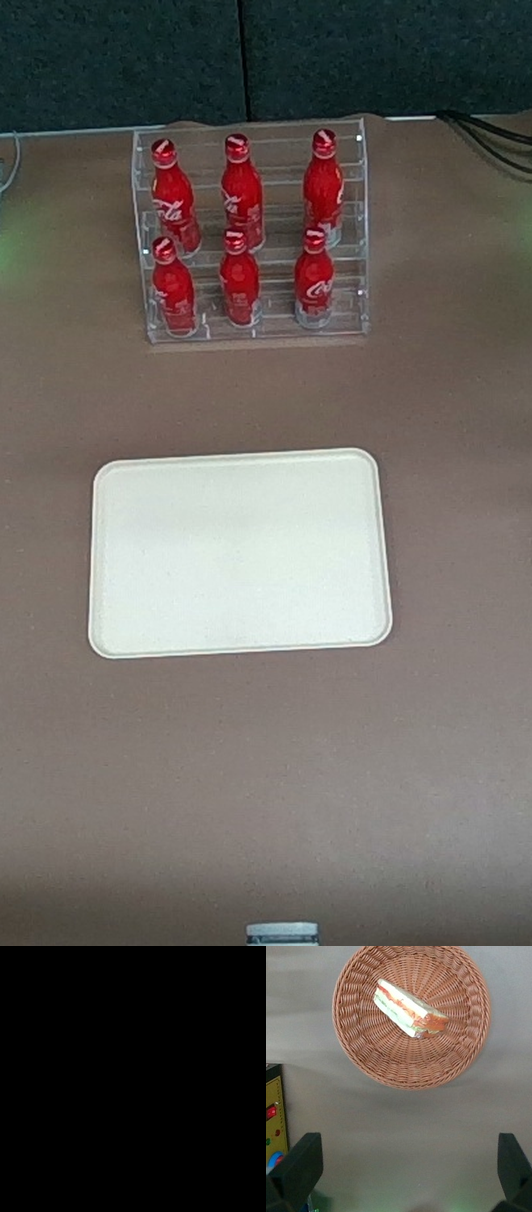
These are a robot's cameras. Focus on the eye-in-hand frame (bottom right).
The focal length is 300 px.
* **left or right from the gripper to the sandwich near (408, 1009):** left
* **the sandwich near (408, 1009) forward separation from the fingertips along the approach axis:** 0.347 m
